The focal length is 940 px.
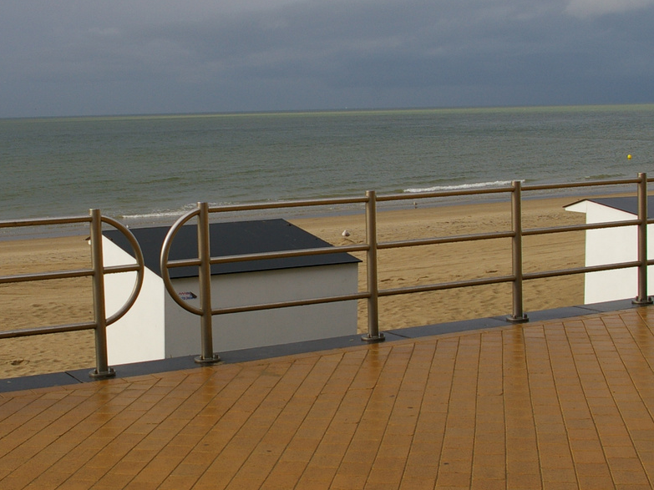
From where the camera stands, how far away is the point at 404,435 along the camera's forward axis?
17.9 feet

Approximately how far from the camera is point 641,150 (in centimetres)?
8270

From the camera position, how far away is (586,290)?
14675 mm

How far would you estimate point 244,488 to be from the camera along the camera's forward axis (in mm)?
4657

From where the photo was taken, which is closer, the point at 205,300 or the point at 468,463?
the point at 468,463

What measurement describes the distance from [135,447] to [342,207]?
3954 cm

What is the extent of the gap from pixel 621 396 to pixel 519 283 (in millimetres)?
2232

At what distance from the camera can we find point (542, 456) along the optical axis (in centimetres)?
514

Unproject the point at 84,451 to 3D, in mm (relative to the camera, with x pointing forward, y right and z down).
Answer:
(5160, -1338, 1141)

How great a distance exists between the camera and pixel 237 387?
21.0 ft

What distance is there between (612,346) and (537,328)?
2.47ft

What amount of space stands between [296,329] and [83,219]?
5.43 meters

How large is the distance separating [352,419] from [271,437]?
0.57 metres

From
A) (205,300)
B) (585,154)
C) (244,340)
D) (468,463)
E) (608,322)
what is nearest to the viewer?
(468,463)

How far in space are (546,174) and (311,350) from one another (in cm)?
5429

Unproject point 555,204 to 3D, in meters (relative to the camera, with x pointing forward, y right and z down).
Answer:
(41.82, 9.74, -1.77)

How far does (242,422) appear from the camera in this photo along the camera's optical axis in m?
5.67

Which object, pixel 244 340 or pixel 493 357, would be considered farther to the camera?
pixel 244 340

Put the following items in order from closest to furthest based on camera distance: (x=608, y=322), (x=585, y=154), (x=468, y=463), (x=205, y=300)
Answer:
1. (x=468, y=463)
2. (x=205, y=300)
3. (x=608, y=322)
4. (x=585, y=154)

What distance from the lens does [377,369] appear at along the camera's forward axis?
6854mm

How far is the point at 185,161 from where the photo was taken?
76148mm

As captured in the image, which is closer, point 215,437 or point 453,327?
point 215,437

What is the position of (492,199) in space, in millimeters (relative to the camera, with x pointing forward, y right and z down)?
(45429, 7696, -2200)
